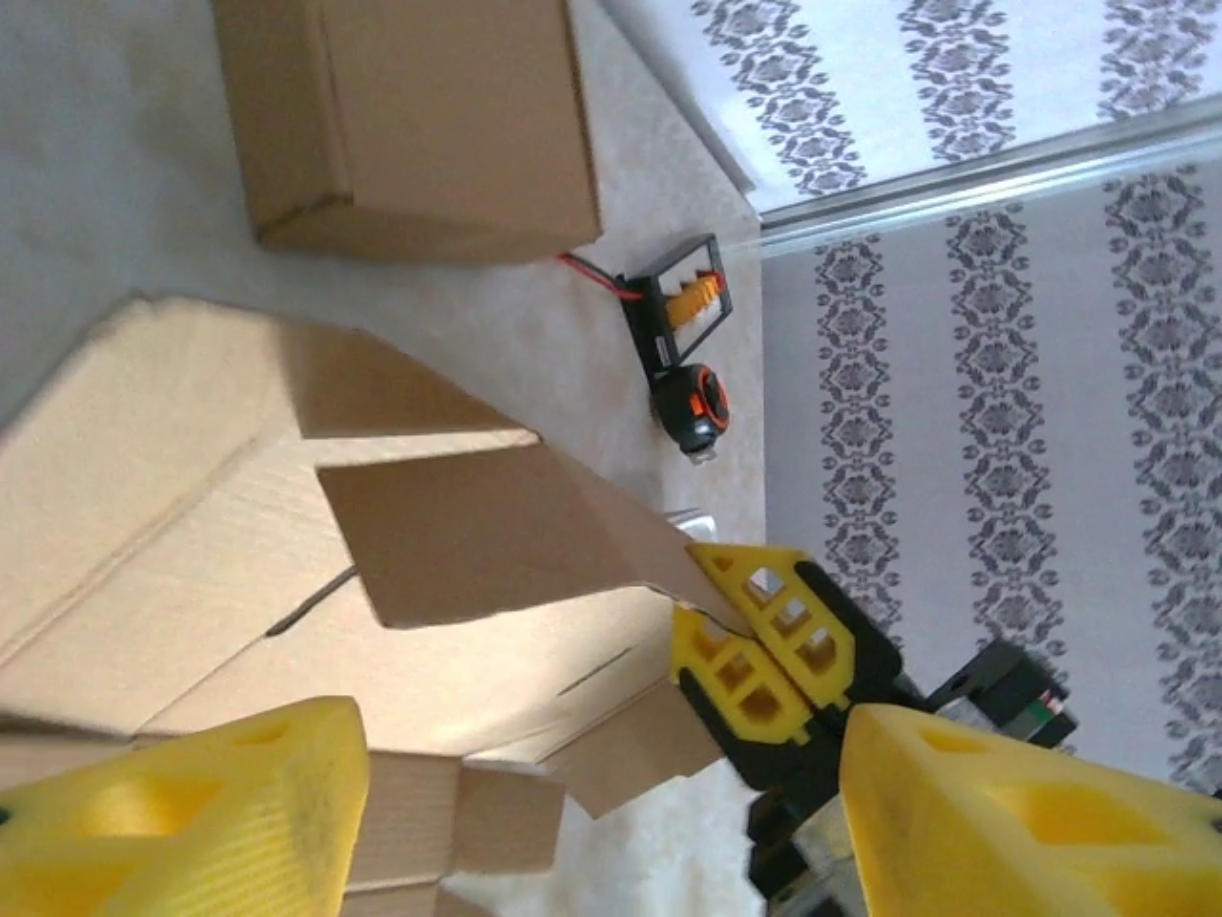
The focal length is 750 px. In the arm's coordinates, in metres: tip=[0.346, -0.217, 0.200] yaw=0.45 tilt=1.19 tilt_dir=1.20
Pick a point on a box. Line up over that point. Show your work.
Box: pixel (413, 128)
Spot straight below the gripper: left of the picture
Gap right in the picture ≈ 0.081 m
Gap up in the picture ≈ 0.185 m
Picture right, in the arm's axes = (cos(yaw), sin(yaw)) = (cos(0.45), sin(0.45)) = (0.900, 0.435)
Picture up, in the arm's axes = (-sin(yaw), cos(yaw)) = (-0.435, 0.900)
Move = gap right × picture right + gap up × picture up = 0.081 × (0.900, 0.435) + 0.185 × (-0.435, 0.900) = (-0.008, 0.202) m
New position = tip + move = (0.346, -0.217) + (-0.008, 0.202) = (0.338, -0.015) m
Distance to move = √((-0.008)² + 0.202²) = 0.202 m
Lined up already (within 0.02 m)? 0.202 ≥ 0.02, so no
